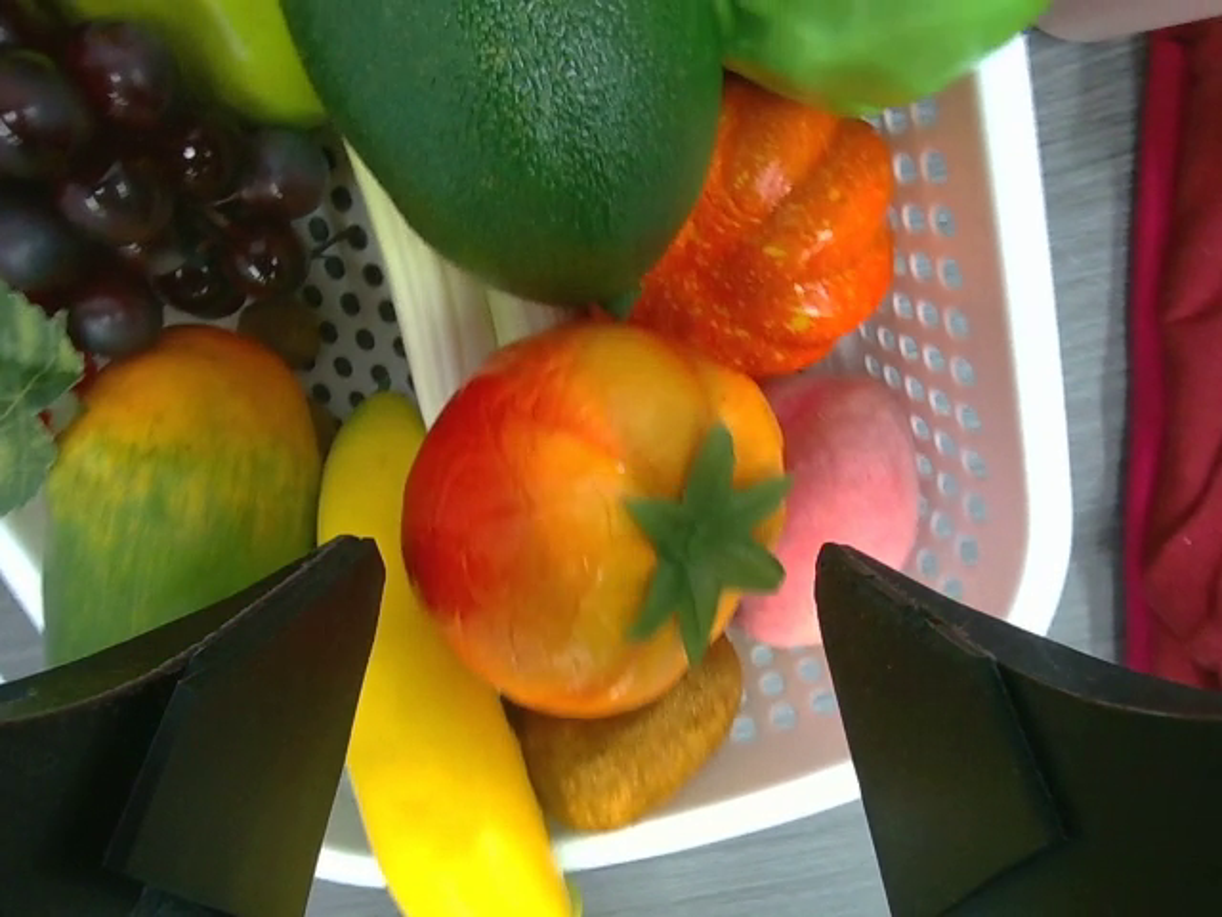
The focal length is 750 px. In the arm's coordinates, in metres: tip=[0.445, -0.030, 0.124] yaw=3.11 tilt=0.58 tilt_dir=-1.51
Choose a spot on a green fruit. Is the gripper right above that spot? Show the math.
Green fruit: at (537, 134)
Going straight down, the gripper lands at: (595, 554)
Error right in the picture ≈ -0.006 m
Error up in the picture ≈ 0.075 m
Picture right, in the arm's axes = (cos(yaw), sin(yaw)) = (cos(3.11), sin(3.11)) = (-1.000, 0.032)
Picture up, in the arm's axes = (-sin(yaw), cos(yaw)) = (-0.032, -1.000)
Move = error right · picture right + error up · picture up = -0.006 · (-1.000, 0.032) + 0.075 · (-0.032, -1.000) = (0.004, -0.075) m
Goal = tip + move = (0.445, -0.030) + (0.004, -0.075) = (0.449, -0.105) m
Length of the move = √(0.004² + (-0.075)²) = 0.075 m
Lined up (within 0.02 m)? 0.075 ≥ 0.02, so no
